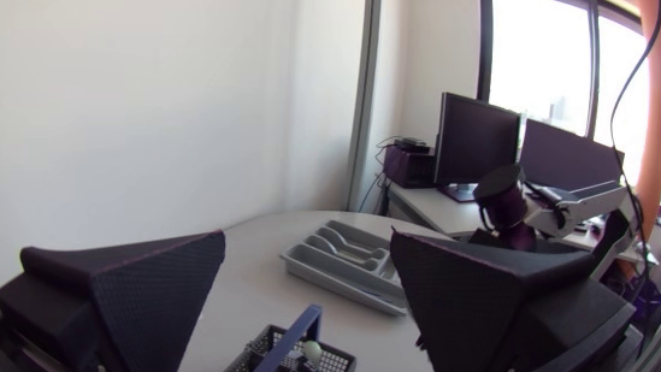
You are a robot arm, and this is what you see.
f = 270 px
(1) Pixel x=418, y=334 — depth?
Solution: Maybe 532 mm.
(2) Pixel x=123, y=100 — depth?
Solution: Maybe 476 mm.
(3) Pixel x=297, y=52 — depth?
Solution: Maybe 951 mm.
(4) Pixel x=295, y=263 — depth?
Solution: Maybe 665 mm.
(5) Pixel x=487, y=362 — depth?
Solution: Maybe 49 mm.
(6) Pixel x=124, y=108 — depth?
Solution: Maybe 485 mm.
